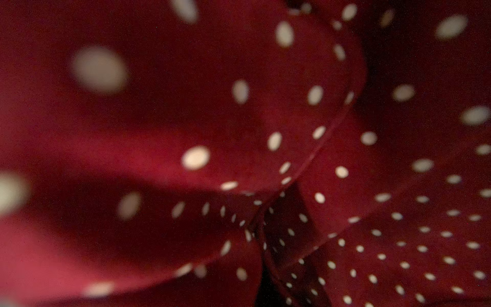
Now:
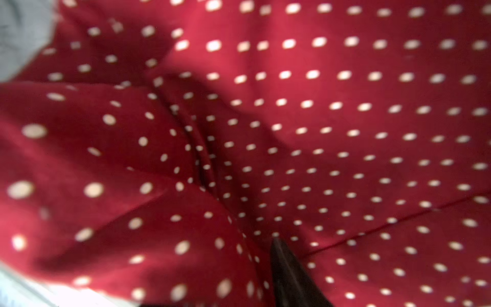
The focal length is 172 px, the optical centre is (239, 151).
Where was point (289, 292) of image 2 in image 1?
on the gripper
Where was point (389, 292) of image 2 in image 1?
out of view
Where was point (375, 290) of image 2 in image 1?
out of view
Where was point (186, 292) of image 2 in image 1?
moved
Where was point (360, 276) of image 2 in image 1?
out of view
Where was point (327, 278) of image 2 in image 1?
out of view
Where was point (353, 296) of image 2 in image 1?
out of view
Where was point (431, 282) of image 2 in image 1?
out of view
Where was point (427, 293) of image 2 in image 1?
out of view
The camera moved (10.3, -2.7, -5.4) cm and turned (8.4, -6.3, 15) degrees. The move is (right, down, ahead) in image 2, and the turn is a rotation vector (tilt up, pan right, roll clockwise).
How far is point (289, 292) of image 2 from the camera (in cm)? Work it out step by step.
In image 1: it moves with the camera, so can't triangulate
Depth by eye ≈ 6.6 cm
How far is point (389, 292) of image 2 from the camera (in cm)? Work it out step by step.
In image 1: out of view, so can't triangulate
Depth by eye ≈ 11.1 cm
